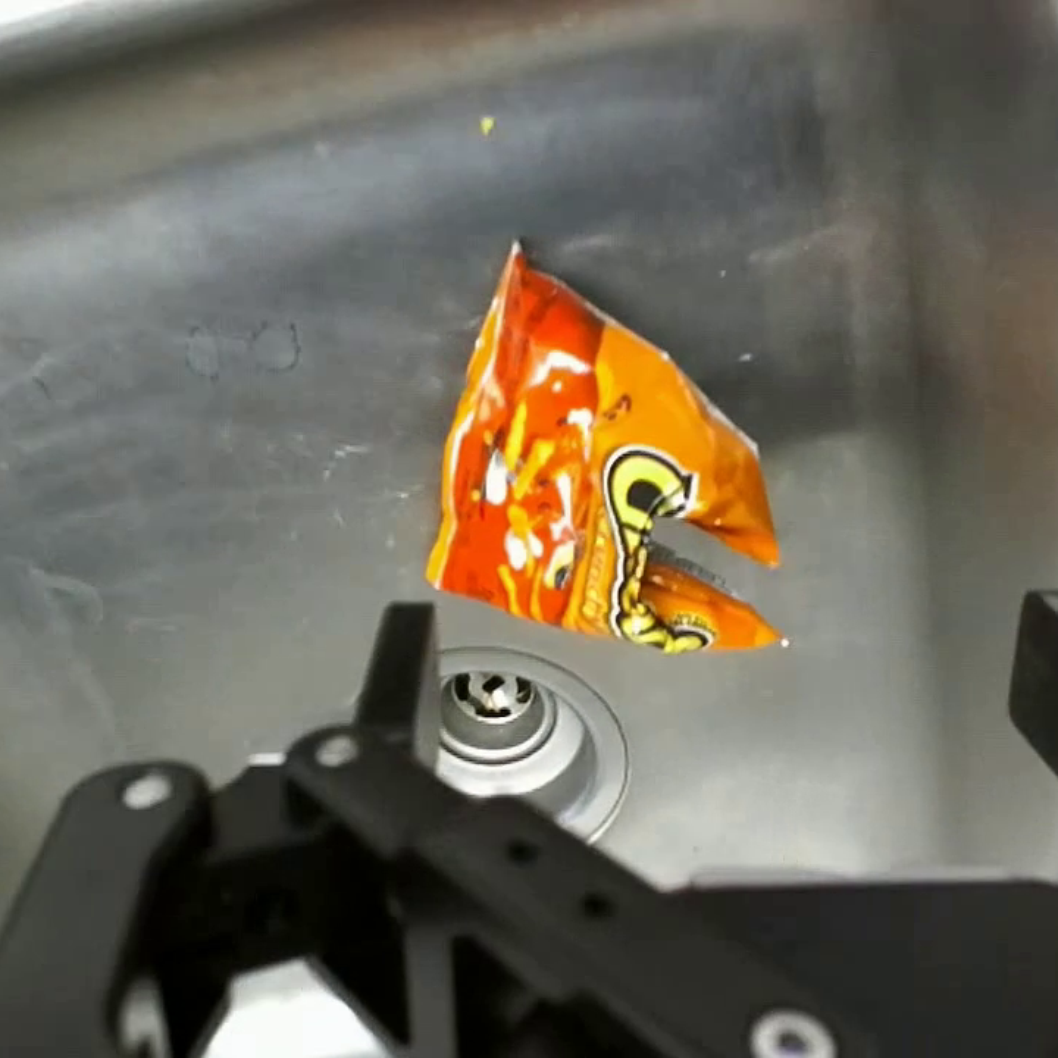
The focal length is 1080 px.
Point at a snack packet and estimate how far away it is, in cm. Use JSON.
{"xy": [595, 450], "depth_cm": 28.8}
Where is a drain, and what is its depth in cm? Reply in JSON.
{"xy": [531, 729], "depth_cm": 45.5}
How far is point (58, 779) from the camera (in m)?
0.42
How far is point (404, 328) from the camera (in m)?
0.34
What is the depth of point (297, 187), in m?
0.31
